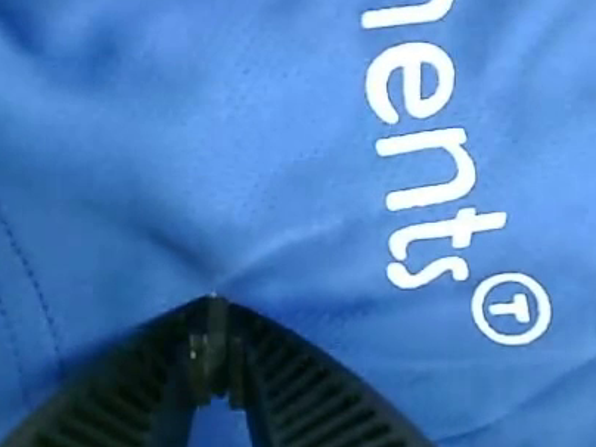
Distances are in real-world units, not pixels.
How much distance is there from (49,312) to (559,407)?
10.7cm

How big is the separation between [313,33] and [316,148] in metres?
0.020

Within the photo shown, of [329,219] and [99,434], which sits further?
[329,219]

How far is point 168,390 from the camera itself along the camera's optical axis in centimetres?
9.9

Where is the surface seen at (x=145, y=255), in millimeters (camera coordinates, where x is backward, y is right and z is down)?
(-119, -27, 6)

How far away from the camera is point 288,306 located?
12.8 centimetres

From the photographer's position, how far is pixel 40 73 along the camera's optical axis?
4.19 inches

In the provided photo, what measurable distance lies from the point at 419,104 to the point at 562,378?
2.66 inches

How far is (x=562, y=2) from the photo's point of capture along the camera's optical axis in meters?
0.122

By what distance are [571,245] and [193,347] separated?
76 millimetres

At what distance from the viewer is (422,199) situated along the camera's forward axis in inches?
5.03

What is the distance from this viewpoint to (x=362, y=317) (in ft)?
0.437

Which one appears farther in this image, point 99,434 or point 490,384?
point 490,384

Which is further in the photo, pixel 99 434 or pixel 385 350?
pixel 385 350

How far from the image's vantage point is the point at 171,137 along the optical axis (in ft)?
0.368

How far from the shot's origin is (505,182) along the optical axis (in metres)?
0.130

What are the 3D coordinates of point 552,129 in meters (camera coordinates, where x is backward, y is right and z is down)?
(-0.129, 0.047, -0.018)

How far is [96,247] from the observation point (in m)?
0.117

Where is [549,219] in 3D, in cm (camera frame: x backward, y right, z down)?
(-13.4, 4.8, -0.1)

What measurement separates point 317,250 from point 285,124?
0.024 metres

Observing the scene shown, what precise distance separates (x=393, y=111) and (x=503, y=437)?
0.076m
